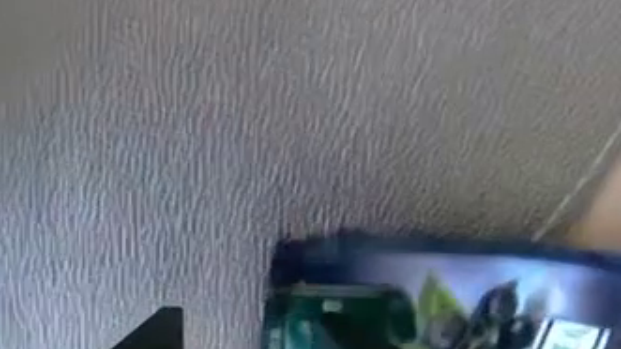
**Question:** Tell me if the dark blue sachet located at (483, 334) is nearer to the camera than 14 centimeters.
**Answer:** Yep.

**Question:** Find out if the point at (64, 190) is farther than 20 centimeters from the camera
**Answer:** Nope.

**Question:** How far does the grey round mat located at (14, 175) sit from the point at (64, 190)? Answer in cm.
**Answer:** 0.9 centimeters.

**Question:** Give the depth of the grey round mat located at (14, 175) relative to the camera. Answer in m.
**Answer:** 0.102 meters.

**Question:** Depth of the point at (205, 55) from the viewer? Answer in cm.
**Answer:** 10.4 centimeters.

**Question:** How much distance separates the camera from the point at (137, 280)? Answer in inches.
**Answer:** 4.3 inches.

